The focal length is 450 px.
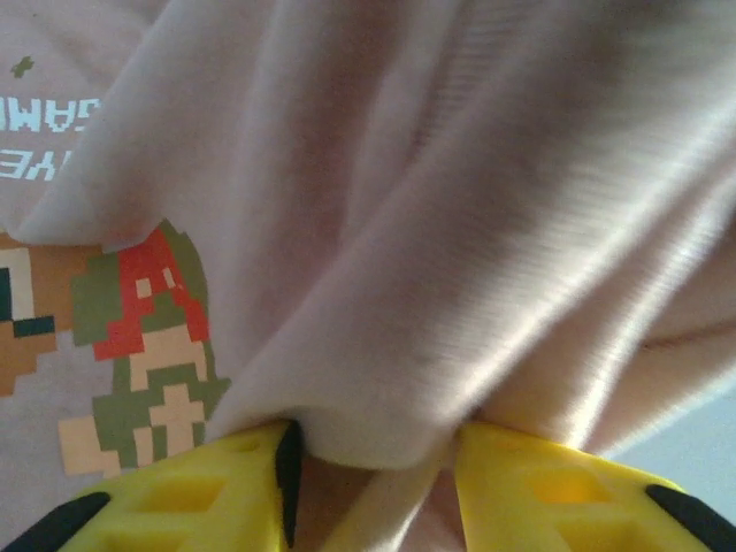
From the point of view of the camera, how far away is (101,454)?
158mm

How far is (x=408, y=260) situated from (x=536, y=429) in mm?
40

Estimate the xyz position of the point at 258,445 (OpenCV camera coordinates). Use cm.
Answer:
(-1.9, 3.0, 7.9)

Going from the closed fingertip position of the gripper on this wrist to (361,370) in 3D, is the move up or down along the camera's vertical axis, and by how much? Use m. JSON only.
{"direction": "up", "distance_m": 0.019}

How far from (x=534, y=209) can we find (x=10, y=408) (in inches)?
7.27

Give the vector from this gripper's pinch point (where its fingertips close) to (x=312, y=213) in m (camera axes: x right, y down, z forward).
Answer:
(-0.014, -0.049, 0.007)

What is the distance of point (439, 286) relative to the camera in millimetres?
70

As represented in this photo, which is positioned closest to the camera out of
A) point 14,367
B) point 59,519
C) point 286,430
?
point 59,519

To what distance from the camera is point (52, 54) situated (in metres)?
0.187

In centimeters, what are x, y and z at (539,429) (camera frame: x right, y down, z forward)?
(3.1, 2.8, 8.1)

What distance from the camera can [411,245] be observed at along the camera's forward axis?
7.1 cm

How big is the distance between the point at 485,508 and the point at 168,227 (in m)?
0.145

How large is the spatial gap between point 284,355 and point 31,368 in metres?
0.133

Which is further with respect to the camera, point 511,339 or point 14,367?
point 14,367

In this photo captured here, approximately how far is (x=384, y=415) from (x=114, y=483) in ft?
0.141

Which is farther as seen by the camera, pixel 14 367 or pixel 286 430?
pixel 14 367

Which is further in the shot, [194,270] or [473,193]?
[194,270]

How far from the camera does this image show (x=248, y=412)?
0.086 m

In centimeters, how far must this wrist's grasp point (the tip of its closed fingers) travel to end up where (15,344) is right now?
14.6

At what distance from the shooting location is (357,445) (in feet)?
0.276

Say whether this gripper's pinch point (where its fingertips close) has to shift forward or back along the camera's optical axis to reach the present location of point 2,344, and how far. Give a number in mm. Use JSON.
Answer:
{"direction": "forward", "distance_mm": 67}

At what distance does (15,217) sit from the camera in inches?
6.71

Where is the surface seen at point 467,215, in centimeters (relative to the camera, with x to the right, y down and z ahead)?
(1.4, -0.9, 6.6)

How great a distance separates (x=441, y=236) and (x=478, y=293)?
0.034ft

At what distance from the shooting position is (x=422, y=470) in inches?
3.42

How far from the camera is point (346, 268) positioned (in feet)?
0.254

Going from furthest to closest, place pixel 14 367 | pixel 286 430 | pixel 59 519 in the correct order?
pixel 14 367, pixel 286 430, pixel 59 519
